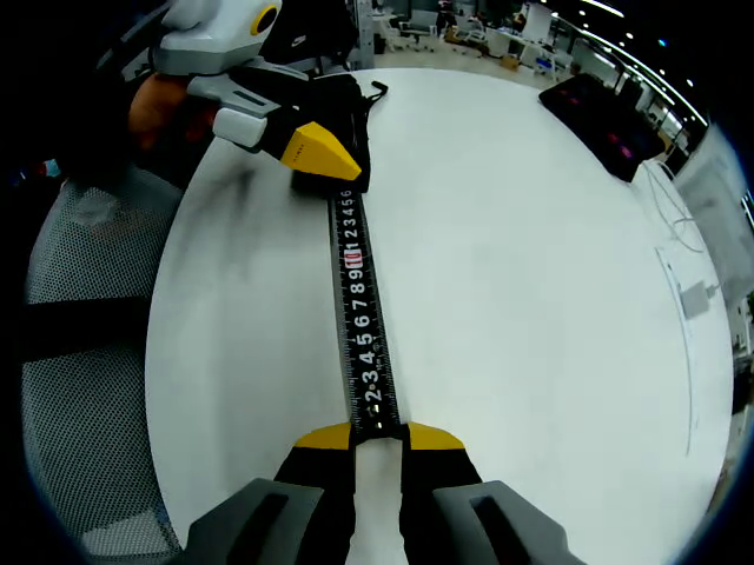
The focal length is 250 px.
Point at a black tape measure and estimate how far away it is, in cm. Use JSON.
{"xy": [368, 373], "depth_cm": 11.5}
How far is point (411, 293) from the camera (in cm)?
15.2
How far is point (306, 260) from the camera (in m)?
0.16
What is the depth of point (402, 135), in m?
0.21
